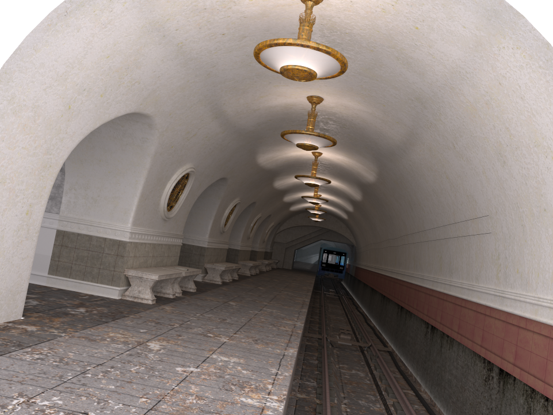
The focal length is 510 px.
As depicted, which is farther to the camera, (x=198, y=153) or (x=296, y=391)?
(x=198, y=153)

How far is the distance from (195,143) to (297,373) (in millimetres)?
4808

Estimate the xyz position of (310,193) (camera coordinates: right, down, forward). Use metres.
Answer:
(1.53, -0.65, 23.08)

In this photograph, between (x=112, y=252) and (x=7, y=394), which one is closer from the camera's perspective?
(x=7, y=394)

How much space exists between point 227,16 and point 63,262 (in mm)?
5215

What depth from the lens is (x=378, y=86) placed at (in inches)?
296

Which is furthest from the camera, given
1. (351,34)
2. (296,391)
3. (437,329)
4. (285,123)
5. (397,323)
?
(397,323)

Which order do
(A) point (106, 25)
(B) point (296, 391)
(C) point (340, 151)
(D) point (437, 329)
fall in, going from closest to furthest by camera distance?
(A) point (106, 25), (B) point (296, 391), (D) point (437, 329), (C) point (340, 151)

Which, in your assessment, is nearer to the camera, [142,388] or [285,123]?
[142,388]

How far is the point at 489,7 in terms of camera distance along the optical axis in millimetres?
4288

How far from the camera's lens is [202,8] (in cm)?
558

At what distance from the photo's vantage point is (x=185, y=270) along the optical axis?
1069cm

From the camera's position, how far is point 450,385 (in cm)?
850

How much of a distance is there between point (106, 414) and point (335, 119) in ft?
25.7

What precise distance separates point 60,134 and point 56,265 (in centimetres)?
373

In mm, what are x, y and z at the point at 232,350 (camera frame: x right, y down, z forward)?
(-516, 1688, 6016)

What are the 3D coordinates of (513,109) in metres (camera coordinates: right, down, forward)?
(2.37, -0.98, 5.12)

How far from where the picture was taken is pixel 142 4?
5.09 meters

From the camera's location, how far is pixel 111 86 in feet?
19.7

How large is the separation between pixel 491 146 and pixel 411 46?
1.52m

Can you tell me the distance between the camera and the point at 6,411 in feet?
10.4

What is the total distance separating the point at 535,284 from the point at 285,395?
3.00 m

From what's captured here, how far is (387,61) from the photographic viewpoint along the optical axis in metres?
6.54
